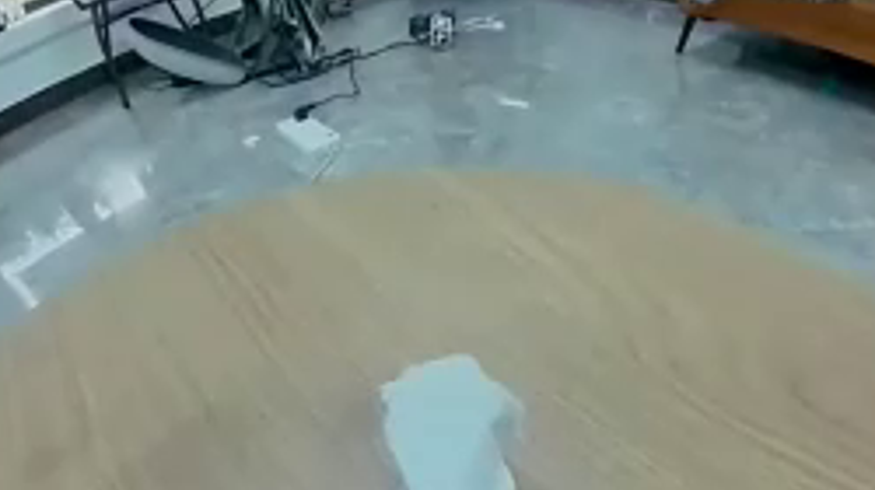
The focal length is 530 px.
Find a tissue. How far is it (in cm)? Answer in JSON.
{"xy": [453, 439], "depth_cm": 11.0}
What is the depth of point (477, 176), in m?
0.229
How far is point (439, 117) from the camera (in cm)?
129.0
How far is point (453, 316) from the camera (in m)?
0.168
